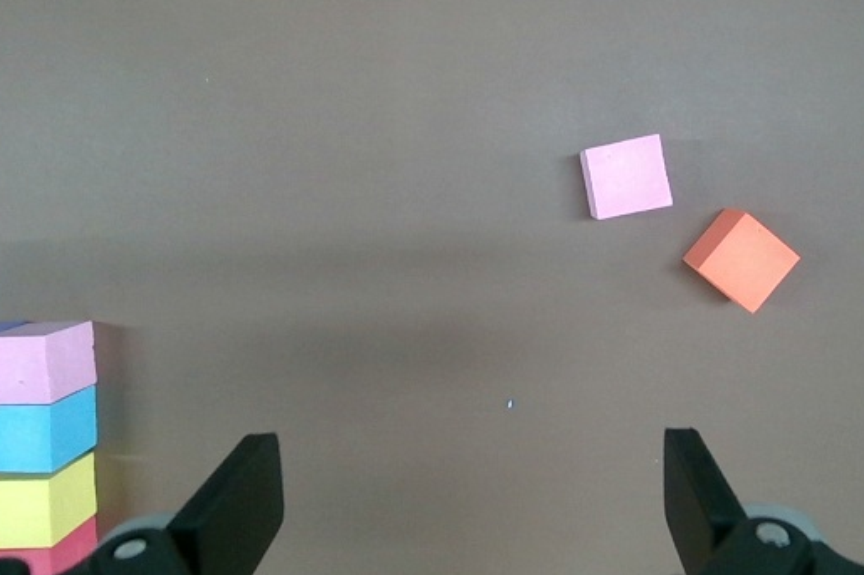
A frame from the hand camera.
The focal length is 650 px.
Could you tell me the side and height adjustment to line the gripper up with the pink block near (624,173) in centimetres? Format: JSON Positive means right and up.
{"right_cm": 10.4, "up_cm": 4.3}
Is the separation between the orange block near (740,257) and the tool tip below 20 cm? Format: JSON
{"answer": false}
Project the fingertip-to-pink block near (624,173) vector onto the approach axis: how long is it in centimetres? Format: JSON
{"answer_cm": 37.9}
